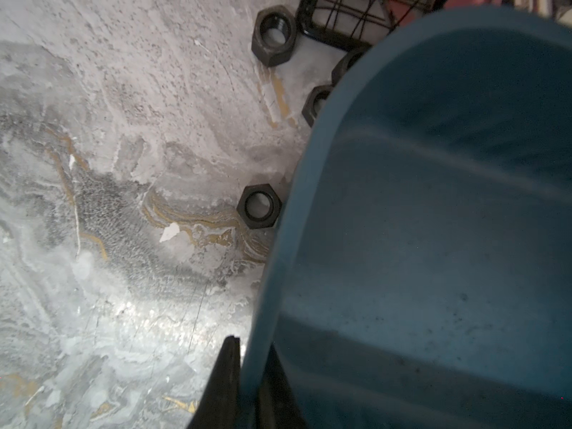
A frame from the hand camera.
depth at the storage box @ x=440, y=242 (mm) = 148
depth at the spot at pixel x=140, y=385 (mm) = 126
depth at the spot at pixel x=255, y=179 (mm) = 131
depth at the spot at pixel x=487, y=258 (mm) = 156
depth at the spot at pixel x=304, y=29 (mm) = 126
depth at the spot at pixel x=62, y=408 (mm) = 119
